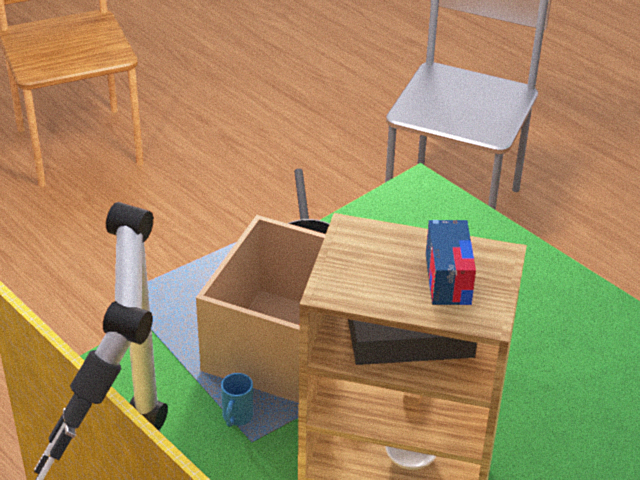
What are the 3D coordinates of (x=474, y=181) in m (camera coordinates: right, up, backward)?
(0.588, 0.223, -4.759)

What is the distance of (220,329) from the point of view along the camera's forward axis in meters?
2.64

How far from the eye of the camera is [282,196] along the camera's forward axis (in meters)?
4.67

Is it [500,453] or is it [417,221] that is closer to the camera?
[500,453]

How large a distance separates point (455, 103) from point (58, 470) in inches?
85.97

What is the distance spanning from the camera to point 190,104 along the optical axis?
5.12 metres

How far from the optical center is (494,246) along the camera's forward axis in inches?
85.48

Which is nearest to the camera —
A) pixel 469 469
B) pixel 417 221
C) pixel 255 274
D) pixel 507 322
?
pixel 507 322

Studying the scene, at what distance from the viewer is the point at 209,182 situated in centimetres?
472.5

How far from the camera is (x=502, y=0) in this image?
4262 millimetres

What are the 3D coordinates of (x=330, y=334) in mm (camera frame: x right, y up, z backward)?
(19, -167, -2207)

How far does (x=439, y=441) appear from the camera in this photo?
2.21 metres

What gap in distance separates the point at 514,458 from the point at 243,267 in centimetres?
72.8

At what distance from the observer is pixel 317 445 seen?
7.853ft

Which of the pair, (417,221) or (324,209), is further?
(324,209)

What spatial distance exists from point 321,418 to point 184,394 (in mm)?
542

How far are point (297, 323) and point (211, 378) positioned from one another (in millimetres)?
254
